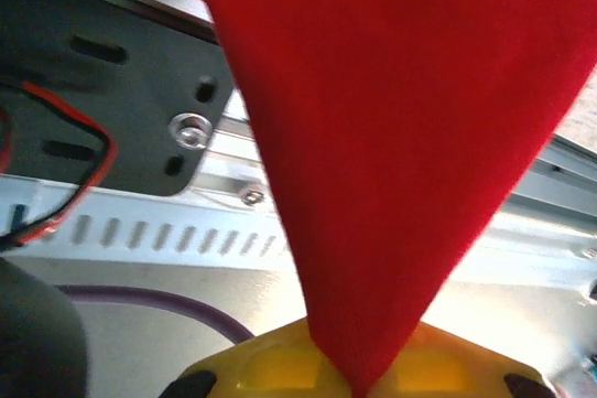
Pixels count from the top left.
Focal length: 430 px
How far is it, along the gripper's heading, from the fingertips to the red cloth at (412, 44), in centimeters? Roughly 6.5 centimeters
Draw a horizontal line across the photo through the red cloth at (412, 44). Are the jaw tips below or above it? Below
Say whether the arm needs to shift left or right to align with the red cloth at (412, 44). Right
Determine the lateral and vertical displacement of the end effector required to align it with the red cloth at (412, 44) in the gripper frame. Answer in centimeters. 1.6 centimeters to the right / 4.7 centimeters up
